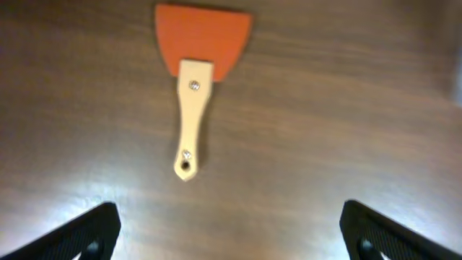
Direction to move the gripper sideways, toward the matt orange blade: left.
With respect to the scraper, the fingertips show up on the right side of the frame.
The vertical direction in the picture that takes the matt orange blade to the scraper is down.
